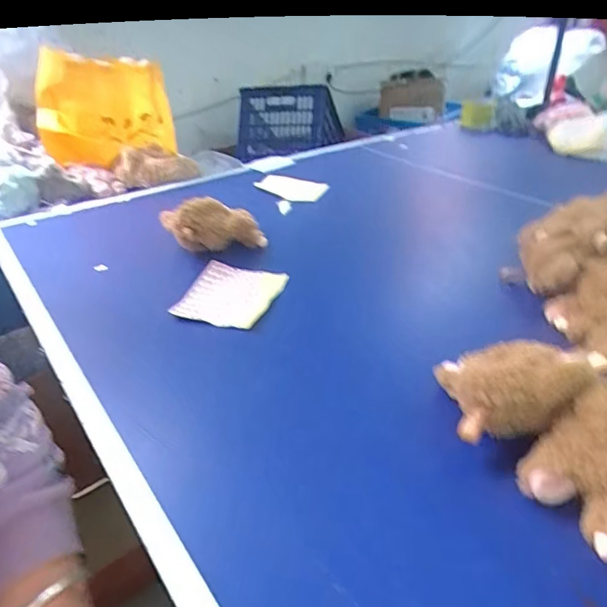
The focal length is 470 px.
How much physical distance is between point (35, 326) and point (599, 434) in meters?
0.52

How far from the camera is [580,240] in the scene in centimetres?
51.2

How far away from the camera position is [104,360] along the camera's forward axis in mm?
516

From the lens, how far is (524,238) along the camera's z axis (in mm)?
570

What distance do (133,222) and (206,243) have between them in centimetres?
14.2

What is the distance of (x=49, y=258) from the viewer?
648 millimetres

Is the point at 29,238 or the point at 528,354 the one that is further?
the point at 29,238

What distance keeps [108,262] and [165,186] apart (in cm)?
23.9

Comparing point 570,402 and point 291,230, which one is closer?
point 570,402

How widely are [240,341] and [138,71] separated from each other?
59.4 centimetres

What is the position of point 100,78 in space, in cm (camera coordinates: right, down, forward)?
(-33.0, -36.7, 77.1)

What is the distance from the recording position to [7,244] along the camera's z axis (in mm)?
650

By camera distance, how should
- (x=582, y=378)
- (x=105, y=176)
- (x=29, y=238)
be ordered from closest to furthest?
(x=582, y=378) → (x=29, y=238) → (x=105, y=176)

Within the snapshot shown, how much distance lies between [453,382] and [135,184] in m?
0.68

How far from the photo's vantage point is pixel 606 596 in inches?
10.83

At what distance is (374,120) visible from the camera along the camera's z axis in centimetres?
207.5

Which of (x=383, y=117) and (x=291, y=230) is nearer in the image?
(x=291, y=230)

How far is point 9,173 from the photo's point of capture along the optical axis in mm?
749

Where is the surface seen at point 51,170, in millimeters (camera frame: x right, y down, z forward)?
(-428, -226, 804)

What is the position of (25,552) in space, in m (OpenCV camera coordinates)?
(-0.185, 0.166, 0.316)

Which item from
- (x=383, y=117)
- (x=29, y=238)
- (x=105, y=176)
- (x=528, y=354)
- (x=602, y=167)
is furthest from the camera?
(x=383, y=117)

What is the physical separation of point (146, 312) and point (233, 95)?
1.19 meters

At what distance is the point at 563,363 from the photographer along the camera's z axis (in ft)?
1.11
